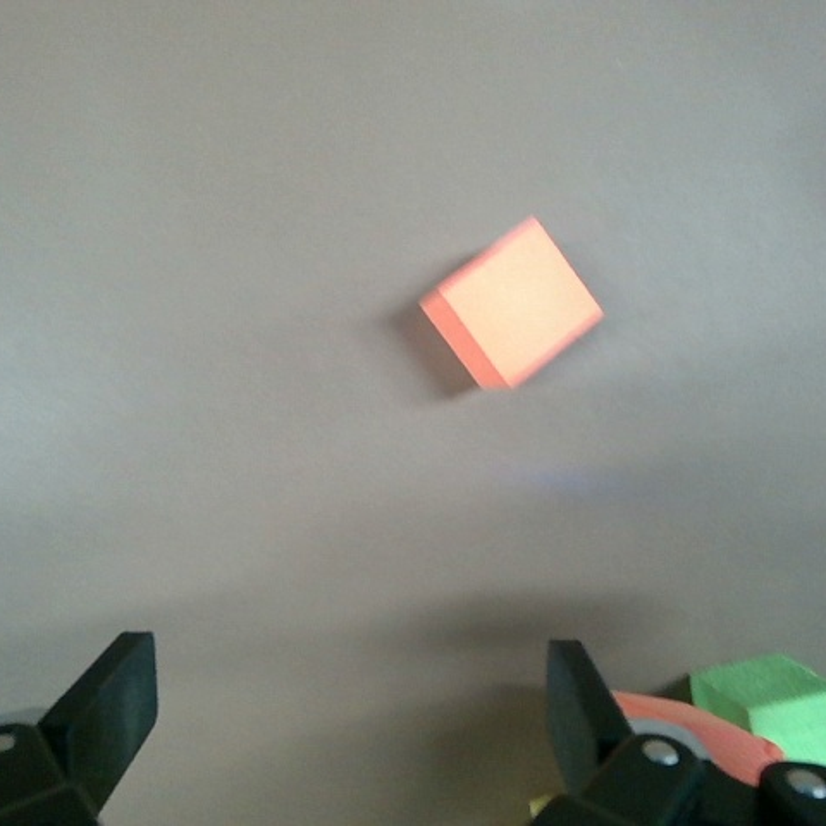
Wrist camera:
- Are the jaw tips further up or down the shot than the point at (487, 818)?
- Up.
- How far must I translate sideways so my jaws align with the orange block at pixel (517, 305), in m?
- Right: 0.071 m.
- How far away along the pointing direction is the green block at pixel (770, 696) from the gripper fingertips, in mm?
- 199 mm.
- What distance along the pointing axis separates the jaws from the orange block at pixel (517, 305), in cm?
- 17.9 cm.
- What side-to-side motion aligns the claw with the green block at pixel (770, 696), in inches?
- Right: 8.7 in.
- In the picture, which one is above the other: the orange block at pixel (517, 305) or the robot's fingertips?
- The orange block at pixel (517, 305).
